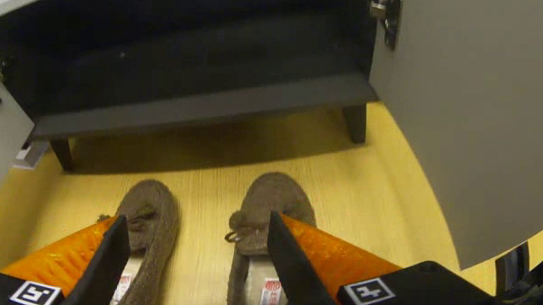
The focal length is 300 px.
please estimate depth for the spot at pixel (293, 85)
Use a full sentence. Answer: From where the picture was taken, the spot at pixel (293, 85) is about 0.324 m away.
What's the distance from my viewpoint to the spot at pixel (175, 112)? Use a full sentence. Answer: Looking through the camera, the spot at pixel (175, 112) is about 0.305 m away.
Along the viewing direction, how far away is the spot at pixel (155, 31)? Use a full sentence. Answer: The depth of the spot at pixel (155, 31) is 0.435 m.
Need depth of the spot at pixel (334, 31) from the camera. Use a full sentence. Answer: The picture puts the spot at pixel (334, 31) at a depth of 0.390 m.
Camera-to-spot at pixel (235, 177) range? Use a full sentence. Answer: Looking through the camera, the spot at pixel (235, 177) is about 0.386 m away.
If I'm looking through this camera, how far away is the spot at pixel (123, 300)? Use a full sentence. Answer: Seen from the camera, the spot at pixel (123, 300) lies at a depth of 0.217 m.
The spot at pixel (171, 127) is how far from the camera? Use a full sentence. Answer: The spot at pixel (171, 127) has a depth from the camera of 0.302 m.
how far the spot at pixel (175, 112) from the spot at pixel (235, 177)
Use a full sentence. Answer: The segment joining the spot at pixel (175, 112) and the spot at pixel (235, 177) has a length of 0.135 m.
